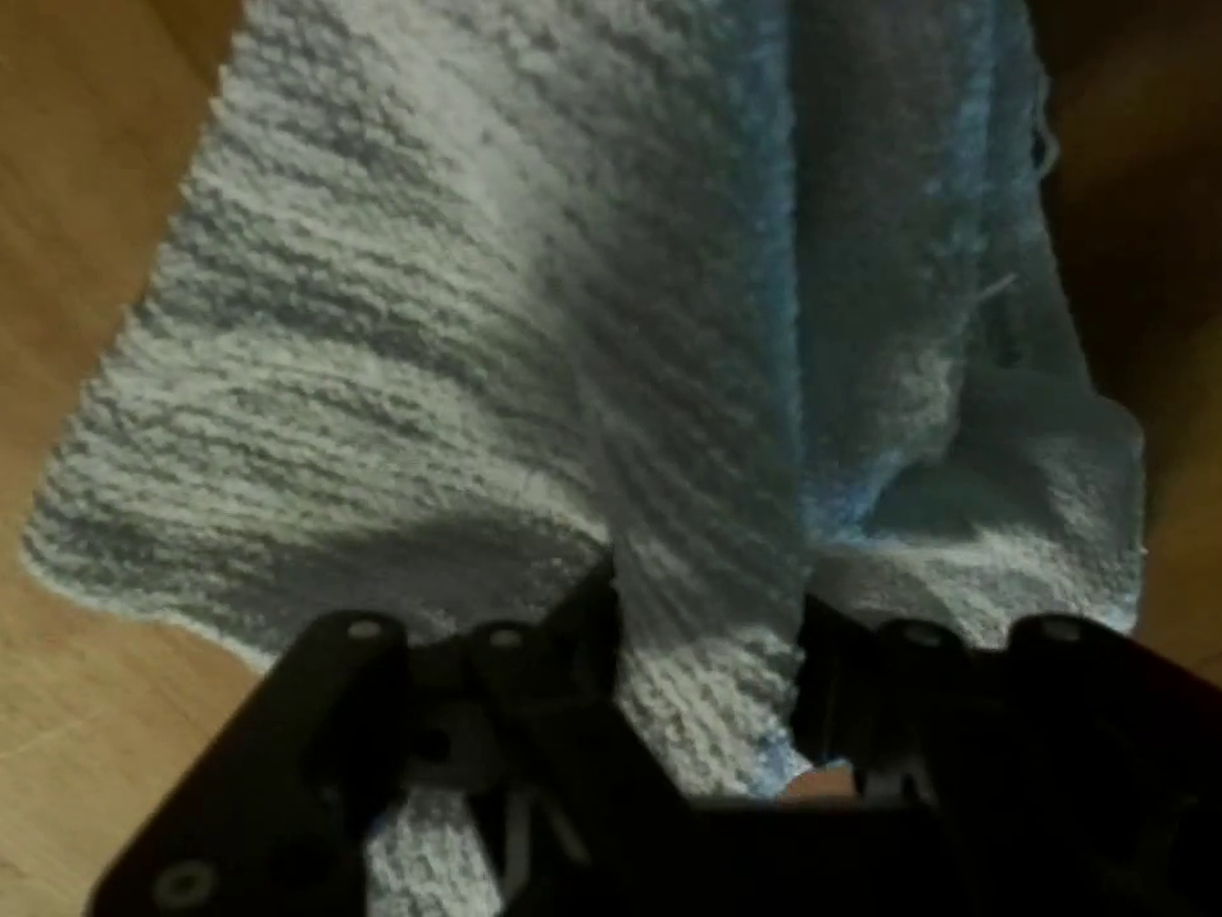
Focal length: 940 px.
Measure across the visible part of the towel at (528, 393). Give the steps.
True span ~ 16.2 cm
Edges: (83, 393), (1095, 393)
Apparent span = 1095 - 83 = 1012 px
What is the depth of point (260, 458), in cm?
15.2
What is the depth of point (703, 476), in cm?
13.2
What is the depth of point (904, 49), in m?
0.12
